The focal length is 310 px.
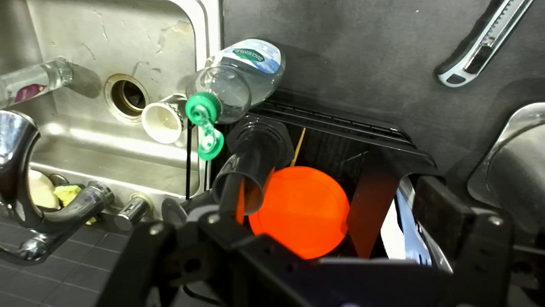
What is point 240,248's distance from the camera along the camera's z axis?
3.57 inches

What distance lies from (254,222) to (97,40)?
19.60 inches

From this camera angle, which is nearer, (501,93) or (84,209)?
(501,93)

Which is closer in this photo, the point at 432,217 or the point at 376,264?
the point at 376,264

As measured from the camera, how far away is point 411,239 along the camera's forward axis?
1.167 ft

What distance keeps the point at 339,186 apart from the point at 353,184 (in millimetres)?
44

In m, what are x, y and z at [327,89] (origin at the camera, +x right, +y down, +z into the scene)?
(0.081, -0.095, 0.464)

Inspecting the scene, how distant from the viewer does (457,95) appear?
0.427 metres

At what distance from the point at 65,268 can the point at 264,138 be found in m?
0.563

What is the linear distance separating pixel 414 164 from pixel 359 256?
14.4cm

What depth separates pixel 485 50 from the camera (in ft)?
1.255

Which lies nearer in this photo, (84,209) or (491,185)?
(491,185)

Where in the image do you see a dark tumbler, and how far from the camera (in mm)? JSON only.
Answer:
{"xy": [259, 144], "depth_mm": 438}

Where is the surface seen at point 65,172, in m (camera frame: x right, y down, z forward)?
(-0.452, 0.041, 0.680)

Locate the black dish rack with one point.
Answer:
(340, 128)

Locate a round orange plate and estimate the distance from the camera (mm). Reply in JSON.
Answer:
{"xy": [302, 209], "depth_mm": 483}

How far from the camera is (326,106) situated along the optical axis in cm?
47.7

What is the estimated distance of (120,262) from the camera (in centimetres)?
9.0

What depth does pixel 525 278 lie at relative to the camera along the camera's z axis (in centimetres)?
11.3

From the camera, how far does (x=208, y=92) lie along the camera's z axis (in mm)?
294
